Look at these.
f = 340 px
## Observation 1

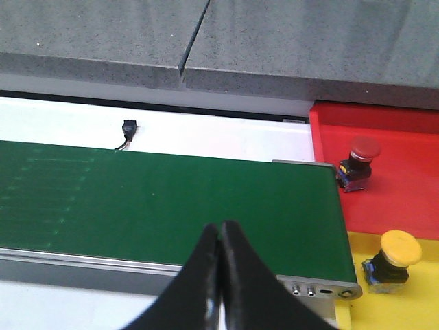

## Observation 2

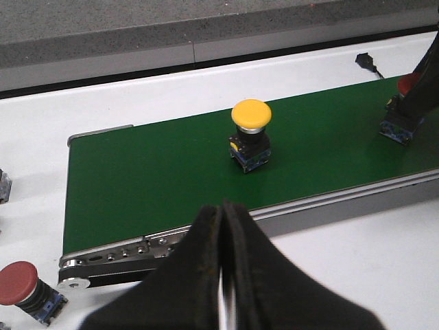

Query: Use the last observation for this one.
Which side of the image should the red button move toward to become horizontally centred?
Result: right
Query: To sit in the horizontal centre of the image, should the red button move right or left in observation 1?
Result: left
